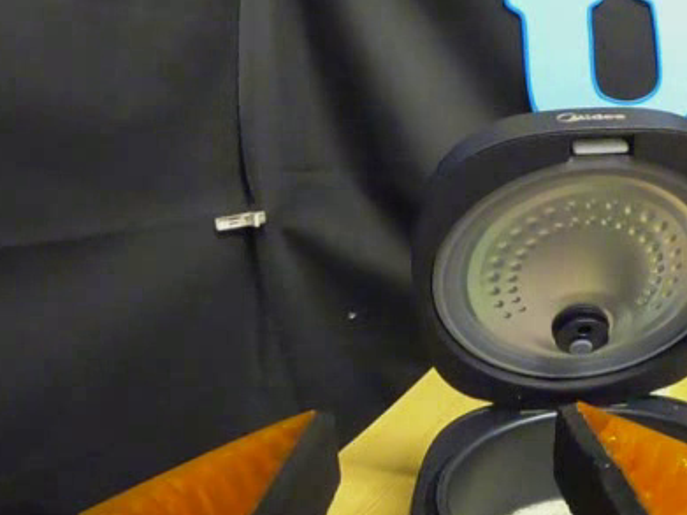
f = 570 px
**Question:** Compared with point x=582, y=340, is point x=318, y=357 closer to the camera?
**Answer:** nope

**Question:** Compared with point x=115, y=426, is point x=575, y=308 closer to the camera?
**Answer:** yep

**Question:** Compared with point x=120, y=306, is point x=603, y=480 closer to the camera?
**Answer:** yep

